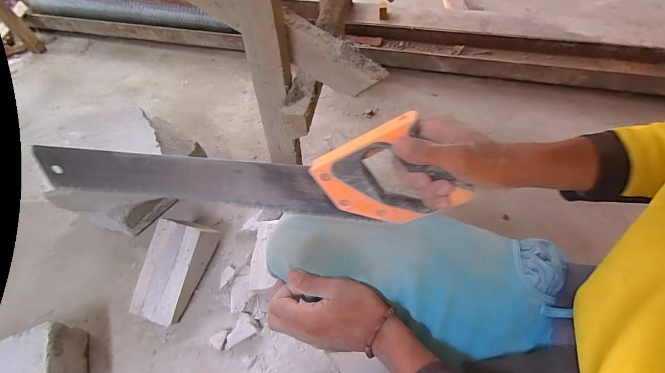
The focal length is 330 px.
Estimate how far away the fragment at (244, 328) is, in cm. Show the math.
Edge pixels: (249, 313), (227, 349)
Real size ≈ 8.5 cm
Apparent size = √((249 - 227)² + (349 - 313)²) = 42 px
Depth = focal length · real size / apparent size = 330 · 8.5 / 42 = 66.8 cm
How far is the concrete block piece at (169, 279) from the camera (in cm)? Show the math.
Edge pixels: (192, 222), (156, 323)
Real size ≈ 22.7 cm
Apparent size = √((192 - 156)² + (323 - 222)²) = 107 px
Depth = focal length · real size / apparent size = 330 · 22.7 / 107 = 70.0 cm
